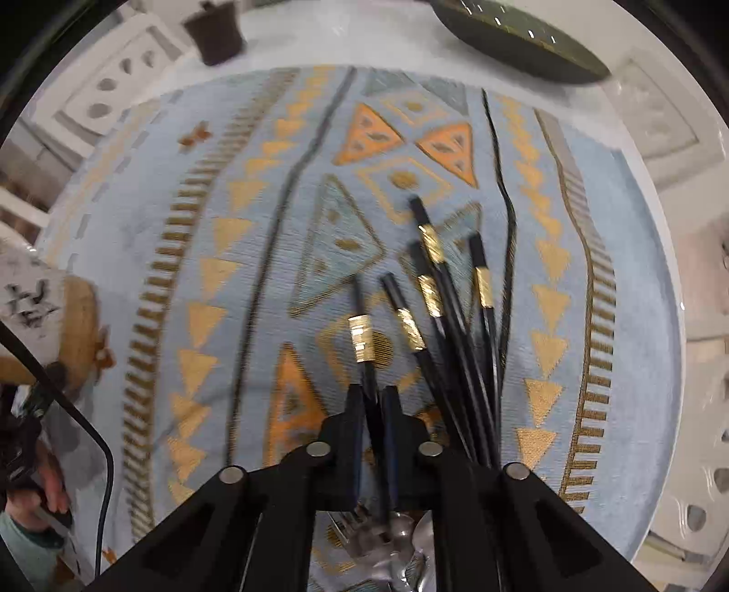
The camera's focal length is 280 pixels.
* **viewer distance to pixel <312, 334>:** 13.5 cm
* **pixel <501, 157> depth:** 16.3 cm
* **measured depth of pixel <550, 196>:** 15.5 cm
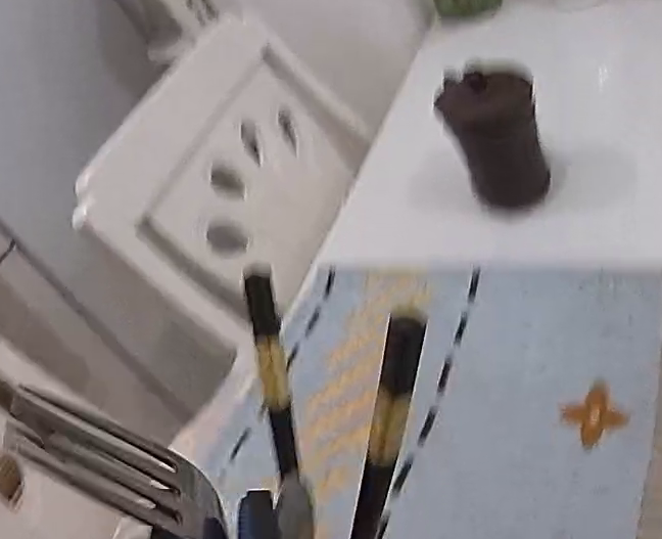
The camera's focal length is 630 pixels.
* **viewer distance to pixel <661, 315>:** 36.9 cm
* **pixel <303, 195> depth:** 69.1 cm
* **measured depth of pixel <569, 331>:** 39.2 cm
